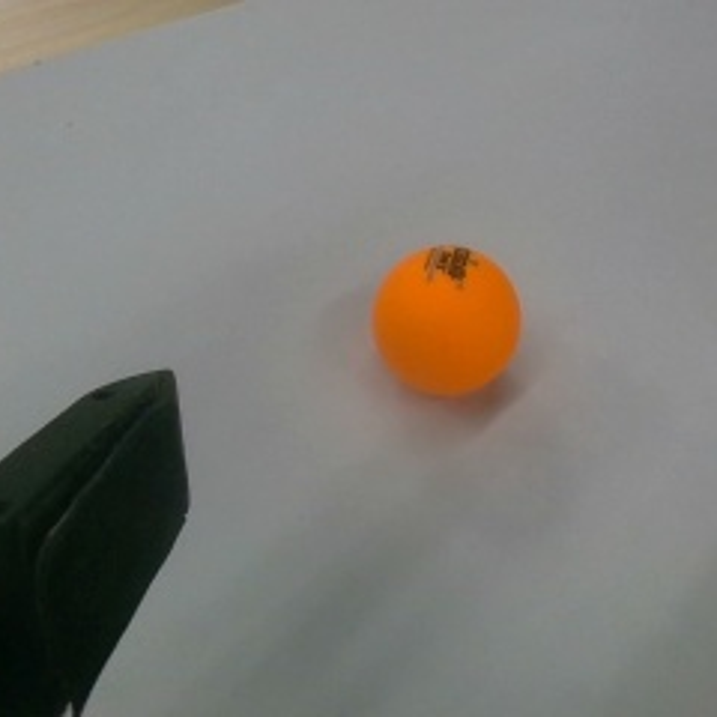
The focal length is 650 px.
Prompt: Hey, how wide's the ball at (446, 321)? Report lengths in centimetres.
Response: About 3.7cm.

